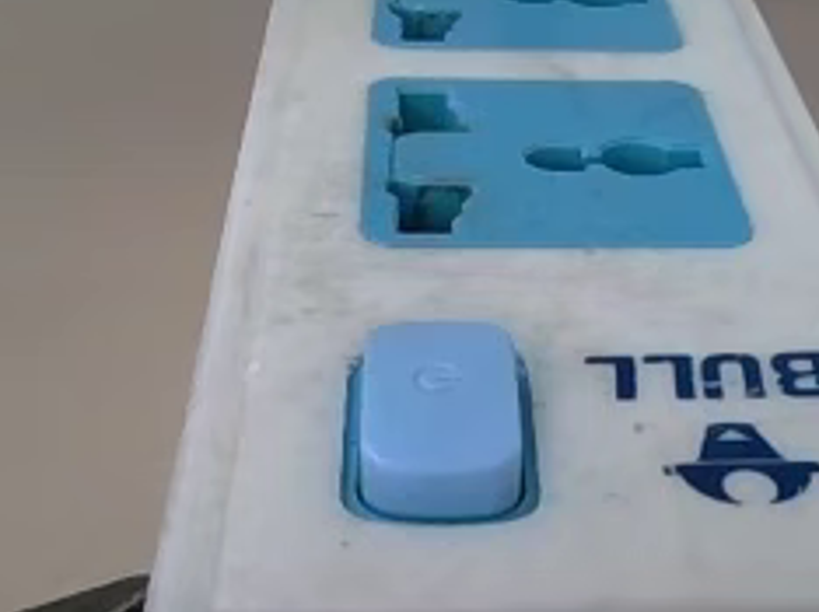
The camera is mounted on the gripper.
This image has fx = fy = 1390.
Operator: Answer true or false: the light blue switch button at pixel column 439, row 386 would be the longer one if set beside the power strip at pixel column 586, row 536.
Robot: false
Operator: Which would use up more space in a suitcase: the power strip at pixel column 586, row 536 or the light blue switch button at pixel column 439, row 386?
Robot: the power strip
